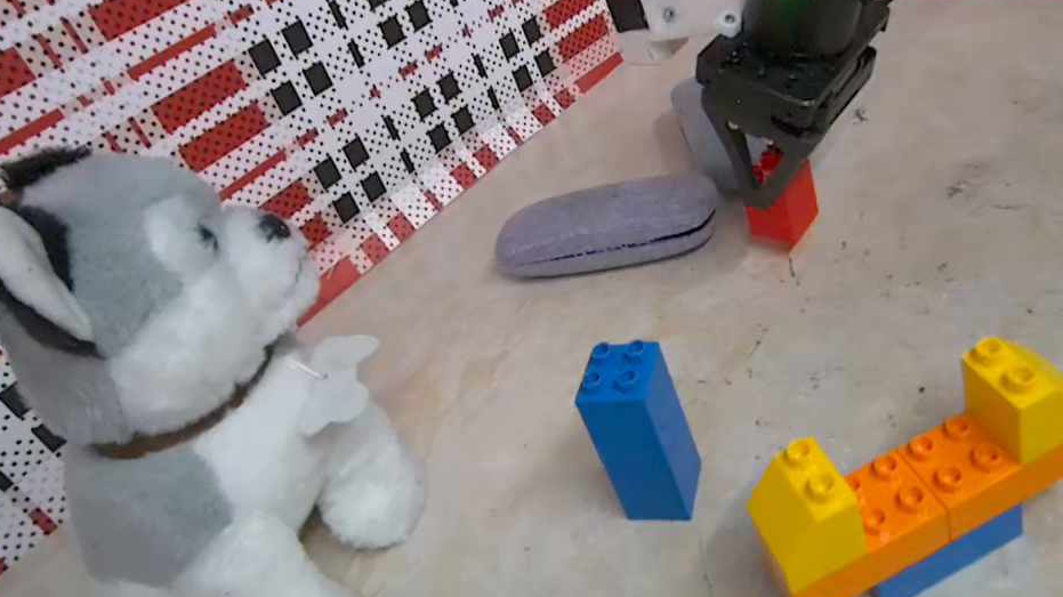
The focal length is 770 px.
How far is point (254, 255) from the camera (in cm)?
32.3
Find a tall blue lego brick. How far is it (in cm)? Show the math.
Position in the image: (625, 402)
Opposite edges: (605, 343), (672, 518)
Span in pixels = sqrt((672 - 605)**2 + (518 - 343)**2) = 187 px
Real span ~ 8.3 cm
Distance = focal length * real span / span in pixels = 770 * 8.3 / 187 = 34.2 cm
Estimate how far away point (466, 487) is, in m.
0.412
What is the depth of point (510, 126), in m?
0.778
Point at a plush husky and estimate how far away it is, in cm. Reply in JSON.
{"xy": [153, 292], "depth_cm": 28.7}
